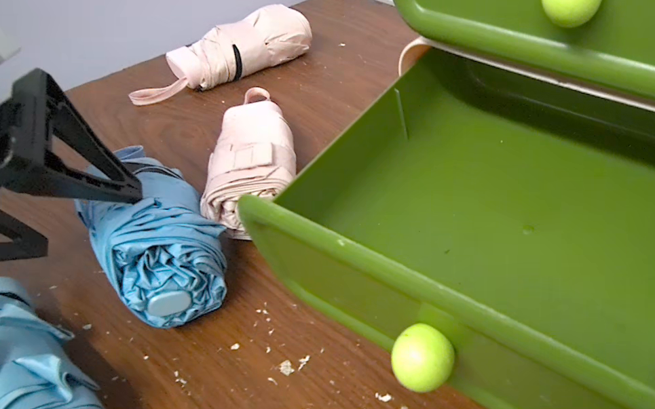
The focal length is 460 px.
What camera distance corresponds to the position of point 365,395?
272 millimetres

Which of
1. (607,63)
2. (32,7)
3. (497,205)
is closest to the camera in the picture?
(607,63)

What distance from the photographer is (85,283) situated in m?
0.394

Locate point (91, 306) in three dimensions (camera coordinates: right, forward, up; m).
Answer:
(-0.160, 0.375, -0.071)

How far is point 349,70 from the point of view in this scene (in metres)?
0.615

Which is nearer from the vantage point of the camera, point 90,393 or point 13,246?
point 90,393

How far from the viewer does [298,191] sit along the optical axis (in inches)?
9.14

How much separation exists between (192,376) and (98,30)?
49.9cm

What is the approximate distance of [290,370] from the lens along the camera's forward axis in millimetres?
297

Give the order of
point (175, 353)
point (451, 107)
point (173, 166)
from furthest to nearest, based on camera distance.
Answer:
1. point (173, 166)
2. point (175, 353)
3. point (451, 107)

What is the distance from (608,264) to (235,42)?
0.509 meters

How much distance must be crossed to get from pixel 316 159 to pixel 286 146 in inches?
7.49

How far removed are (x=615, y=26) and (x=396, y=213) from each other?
134 millimetres

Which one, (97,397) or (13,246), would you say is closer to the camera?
(97,397)

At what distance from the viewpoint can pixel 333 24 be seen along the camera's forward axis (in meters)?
0.741

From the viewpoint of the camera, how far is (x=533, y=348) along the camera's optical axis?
0.131 meters

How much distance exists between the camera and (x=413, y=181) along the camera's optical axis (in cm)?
25.9

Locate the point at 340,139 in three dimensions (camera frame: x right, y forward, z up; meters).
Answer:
(0.010, 0.243, 0.031)

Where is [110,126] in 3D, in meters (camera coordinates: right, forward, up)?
(-0.221, 0.581, 0.075)

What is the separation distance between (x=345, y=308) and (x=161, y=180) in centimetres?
21.6

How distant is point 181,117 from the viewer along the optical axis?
578 millimetres

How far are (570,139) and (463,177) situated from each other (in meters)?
0.067

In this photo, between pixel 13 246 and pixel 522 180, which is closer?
pixel 522 180
